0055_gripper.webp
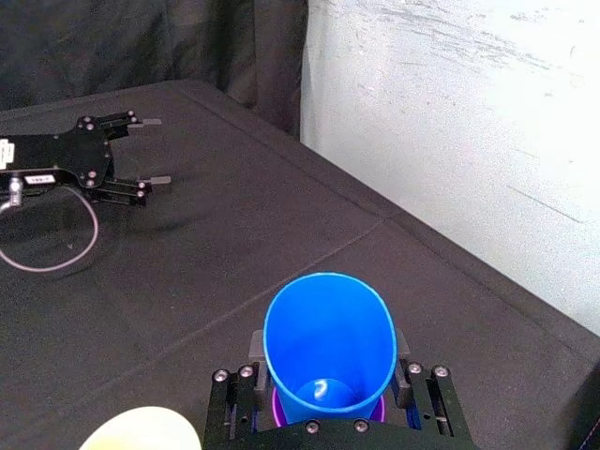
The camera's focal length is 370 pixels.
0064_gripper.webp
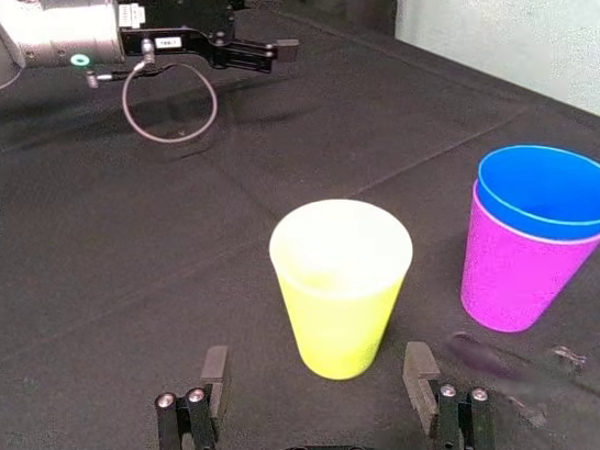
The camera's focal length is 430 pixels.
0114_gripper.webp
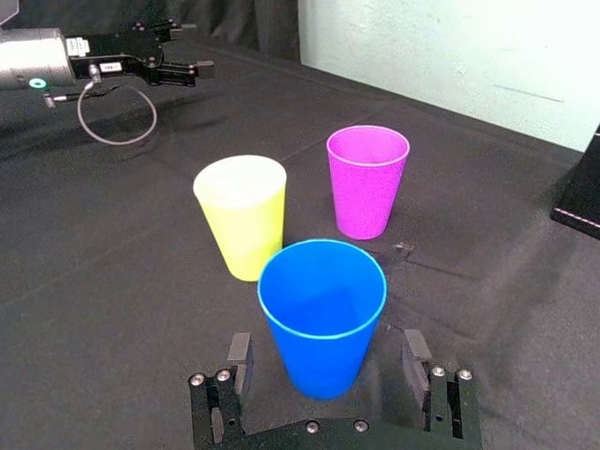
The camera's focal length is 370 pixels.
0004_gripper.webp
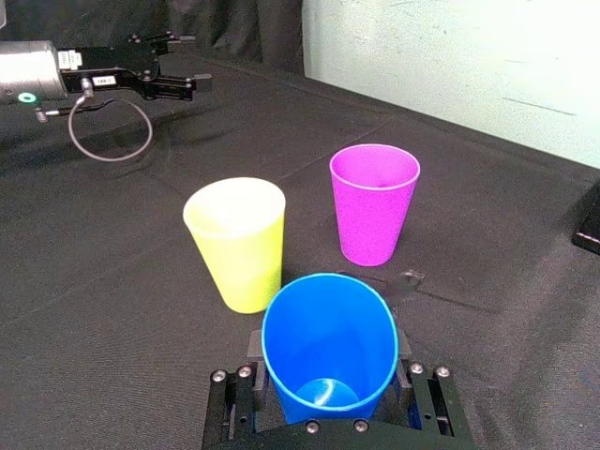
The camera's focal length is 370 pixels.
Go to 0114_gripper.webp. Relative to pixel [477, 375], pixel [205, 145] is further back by 9.3 in.
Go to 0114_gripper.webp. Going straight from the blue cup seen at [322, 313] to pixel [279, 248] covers 2.7 in.
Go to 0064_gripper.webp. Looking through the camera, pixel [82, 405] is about 8.9 in away.
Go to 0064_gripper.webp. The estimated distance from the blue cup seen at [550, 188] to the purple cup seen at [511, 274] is 2.3 in.
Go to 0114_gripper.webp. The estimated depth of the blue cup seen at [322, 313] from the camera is 9.3 in.
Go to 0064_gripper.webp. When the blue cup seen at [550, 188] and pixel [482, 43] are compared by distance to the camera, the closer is the blue cup seen at [550, 188].
